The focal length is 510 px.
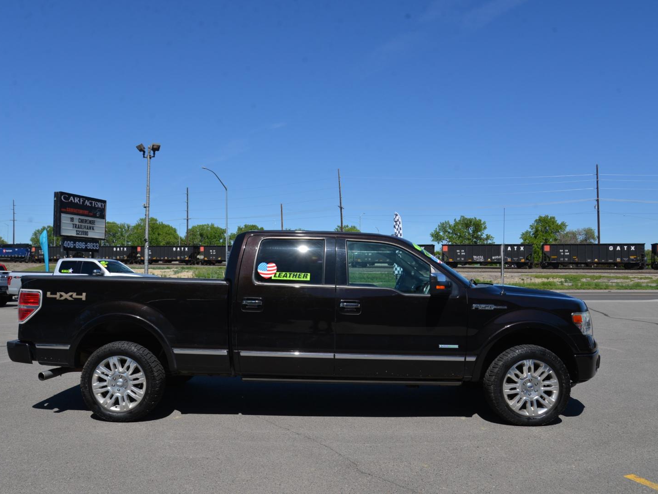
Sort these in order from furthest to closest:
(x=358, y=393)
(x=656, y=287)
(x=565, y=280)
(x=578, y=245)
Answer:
(x=578, y=245) > (x=565, y=280) > (x=656, y=287) > (x=358, y=393)

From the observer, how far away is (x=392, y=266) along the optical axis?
546 cm

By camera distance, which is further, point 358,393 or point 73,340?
point 358,393

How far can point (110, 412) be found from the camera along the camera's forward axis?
5.23 metres

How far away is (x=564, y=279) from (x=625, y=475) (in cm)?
3965

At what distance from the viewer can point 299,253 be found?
213 inches

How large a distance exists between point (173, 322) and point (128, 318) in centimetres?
46

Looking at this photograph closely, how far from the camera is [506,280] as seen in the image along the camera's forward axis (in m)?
42.6

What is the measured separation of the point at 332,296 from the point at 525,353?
2065 mm

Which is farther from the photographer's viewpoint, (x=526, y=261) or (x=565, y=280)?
(x=526, y=261)

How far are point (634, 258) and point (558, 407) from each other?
54.1 meters

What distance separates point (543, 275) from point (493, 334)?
41354mm

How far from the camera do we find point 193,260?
65.1 metres

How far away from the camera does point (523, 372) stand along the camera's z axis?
525 cm

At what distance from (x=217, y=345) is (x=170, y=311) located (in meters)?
0.62

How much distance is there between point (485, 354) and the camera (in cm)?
521

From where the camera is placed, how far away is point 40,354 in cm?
536

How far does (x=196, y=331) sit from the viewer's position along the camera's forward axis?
207 inches

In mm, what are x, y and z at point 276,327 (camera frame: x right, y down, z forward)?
(-544, 831, 5191)

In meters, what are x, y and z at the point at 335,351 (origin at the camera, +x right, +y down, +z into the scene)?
(0.06, 1.07, 5.17)

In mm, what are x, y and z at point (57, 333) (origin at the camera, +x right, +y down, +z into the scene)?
(-2897, 919, 5337)

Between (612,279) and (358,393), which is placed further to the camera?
(612,279)

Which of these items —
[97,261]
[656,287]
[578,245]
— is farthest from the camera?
[578,245]
